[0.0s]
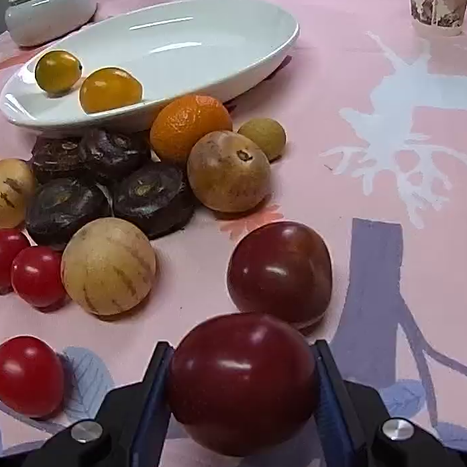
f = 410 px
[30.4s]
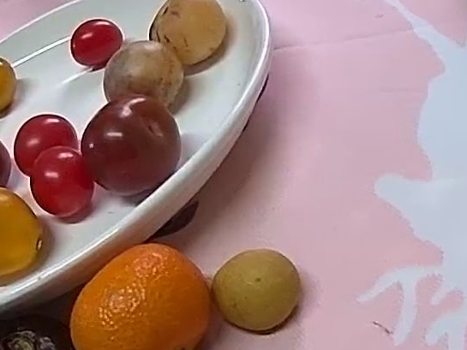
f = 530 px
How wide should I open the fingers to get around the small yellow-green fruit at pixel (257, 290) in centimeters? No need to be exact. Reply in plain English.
3 centimetres, roughly.
